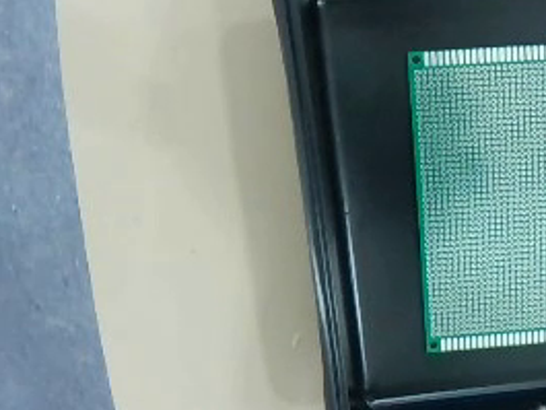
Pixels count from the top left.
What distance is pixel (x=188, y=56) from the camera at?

0.277 meters

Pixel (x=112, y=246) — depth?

0.299 meters

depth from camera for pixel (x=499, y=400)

0.284 meters

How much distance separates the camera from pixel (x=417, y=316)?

0.287 meters

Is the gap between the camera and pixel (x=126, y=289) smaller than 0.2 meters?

nope

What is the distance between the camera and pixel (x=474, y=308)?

0.284 meters

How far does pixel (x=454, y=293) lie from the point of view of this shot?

0.283 meters

